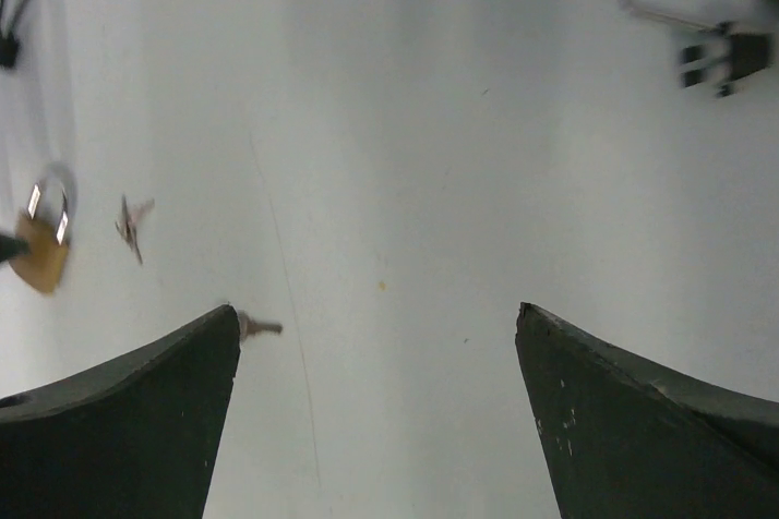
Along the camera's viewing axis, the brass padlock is 41.6 centimetres out.
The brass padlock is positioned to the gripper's left.
